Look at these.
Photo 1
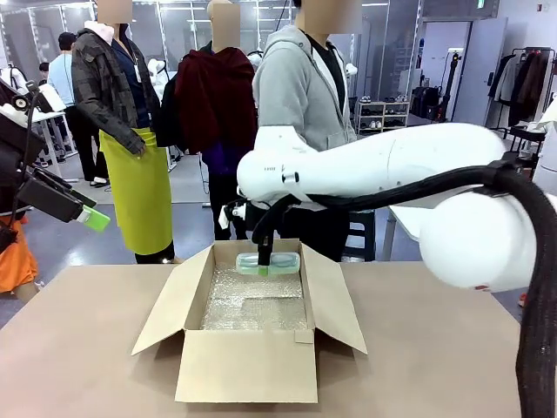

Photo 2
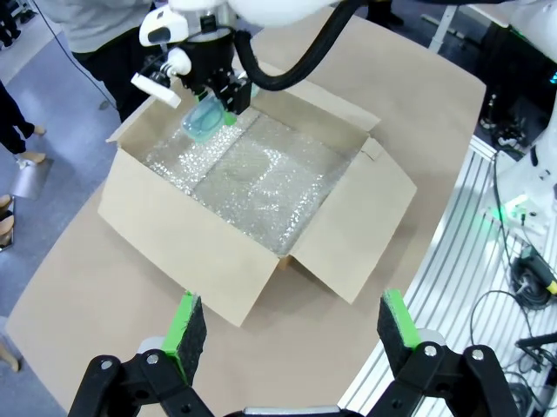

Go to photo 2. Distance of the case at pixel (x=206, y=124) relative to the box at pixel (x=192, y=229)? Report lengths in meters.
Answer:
0.178 m.
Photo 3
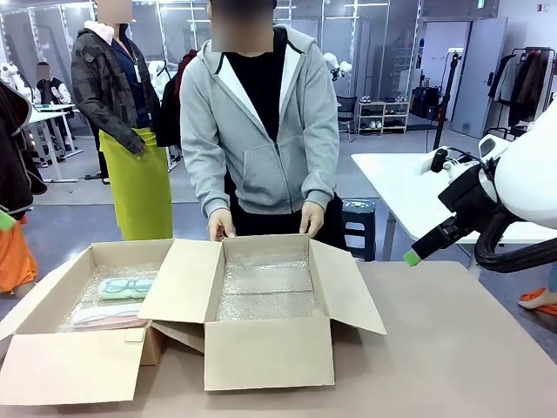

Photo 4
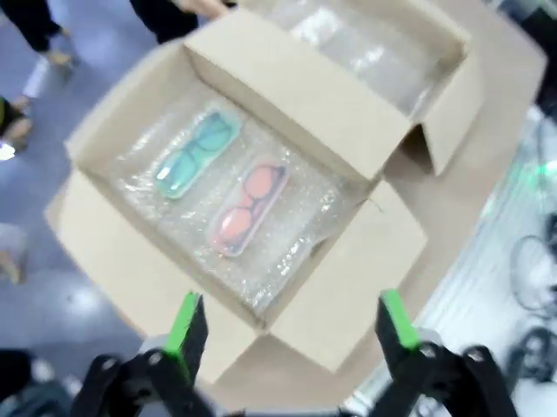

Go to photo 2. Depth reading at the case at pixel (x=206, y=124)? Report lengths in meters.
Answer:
0.501 m.
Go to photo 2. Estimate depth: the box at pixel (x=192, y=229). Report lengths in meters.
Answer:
0.455 m.
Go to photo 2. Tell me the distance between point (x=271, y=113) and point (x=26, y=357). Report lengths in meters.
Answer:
0.709 m.
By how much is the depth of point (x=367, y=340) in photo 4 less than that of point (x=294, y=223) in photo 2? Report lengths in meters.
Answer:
0.083 m.
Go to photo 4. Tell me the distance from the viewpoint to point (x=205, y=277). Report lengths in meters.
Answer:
0.420 m.
